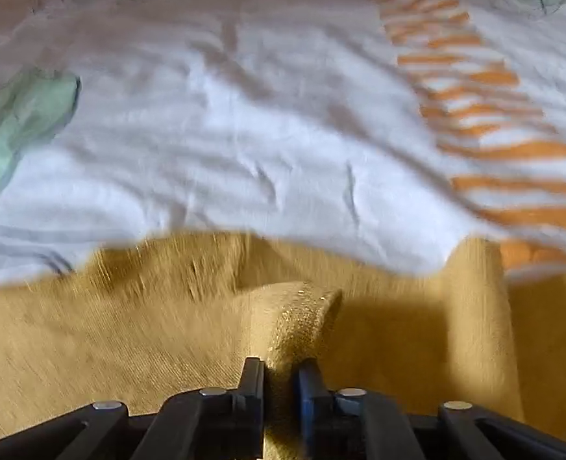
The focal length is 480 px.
1. Which object lies further away from the lens, the spot at [86, 15] or the spot at [222, 50]? Reply in plain English.
Of the pair the spot at [86, 15] and the spot at [222, 50], the one farther out is the spot at [86, 15].
2. Can you tell me whether the spot at [372, 262] or the spot at [300, 174] is closer to the camera? Reply in plain English.
Between the spot at [372, 262] and the spot at [300, 174], the one that comes first in depth is the spot at [372, 262].
3. What depth would a depth sensor at the camera report for the spot at [400, 303]? Reply in plain English.
The spot at [400, 303] appears at a camera distance of 0.194 m.
4. Straight-line distance, the spot at [372, 262] to the spot at [300, 174]? Reply in plain English.
A straight line from the spot at [372, 262] to the spot at [300, 174] would be 0.072 m long.
5. How far is the spot at [159, 221] from where the picture was taken? Reply in plain English.
From the lens, the spot at [159, 221] is about 0.242 m away.
6. please estimate depth for the spot at [444, 102]
Reply in plain English.
The range from the camera to the spot at [444, 102] is 0.330 m.
